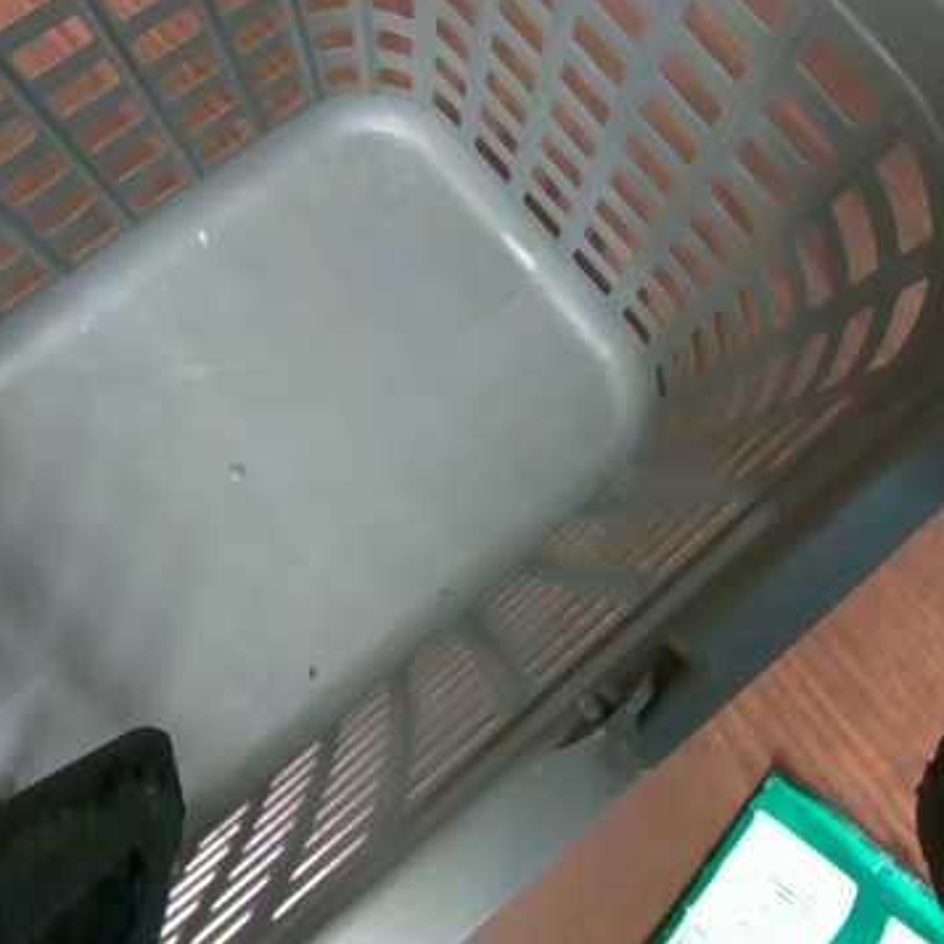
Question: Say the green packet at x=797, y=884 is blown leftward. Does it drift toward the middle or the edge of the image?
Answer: The middle.

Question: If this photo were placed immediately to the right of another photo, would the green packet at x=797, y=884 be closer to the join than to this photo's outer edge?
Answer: No.

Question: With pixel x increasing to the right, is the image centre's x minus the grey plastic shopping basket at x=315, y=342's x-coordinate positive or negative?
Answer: Positive.

